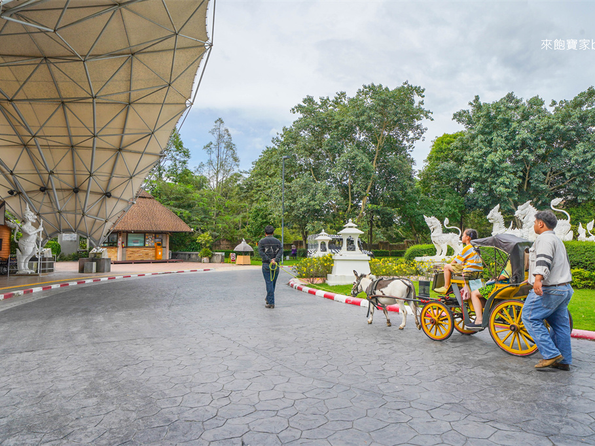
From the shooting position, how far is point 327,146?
108 ft

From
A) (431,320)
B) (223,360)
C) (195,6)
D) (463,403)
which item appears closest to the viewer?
(463,403)

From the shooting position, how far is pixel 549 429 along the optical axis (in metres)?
3.04

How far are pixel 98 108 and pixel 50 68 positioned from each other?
2614 millimetres

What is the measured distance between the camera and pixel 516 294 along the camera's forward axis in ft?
17.3

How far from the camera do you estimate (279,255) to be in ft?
30.8

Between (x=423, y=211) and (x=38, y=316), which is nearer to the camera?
(x=38, y=316)

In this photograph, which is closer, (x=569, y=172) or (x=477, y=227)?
(x=569, y=172)

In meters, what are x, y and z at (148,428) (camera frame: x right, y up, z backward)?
(-1.25, -1.72, -3.15)

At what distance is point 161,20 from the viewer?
12.2 metres

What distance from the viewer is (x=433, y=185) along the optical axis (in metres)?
36.8

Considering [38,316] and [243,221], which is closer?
[38,316]

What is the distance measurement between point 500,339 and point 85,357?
607 centimetres

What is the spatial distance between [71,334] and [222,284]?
8.64 m

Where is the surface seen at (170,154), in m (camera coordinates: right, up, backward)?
(-15.88, 8.58, -47.09)

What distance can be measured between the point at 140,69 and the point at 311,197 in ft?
65.4

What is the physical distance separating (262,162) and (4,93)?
105 feet

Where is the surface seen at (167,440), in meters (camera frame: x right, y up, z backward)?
(-1.02, -1.71, -2.95)

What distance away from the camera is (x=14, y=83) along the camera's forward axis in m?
13.2

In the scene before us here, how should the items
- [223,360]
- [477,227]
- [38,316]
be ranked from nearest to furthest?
[223,360], [38,316], [477,227]

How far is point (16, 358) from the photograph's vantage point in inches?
205

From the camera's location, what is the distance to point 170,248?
40.4 m

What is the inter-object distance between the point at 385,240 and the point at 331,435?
153ft
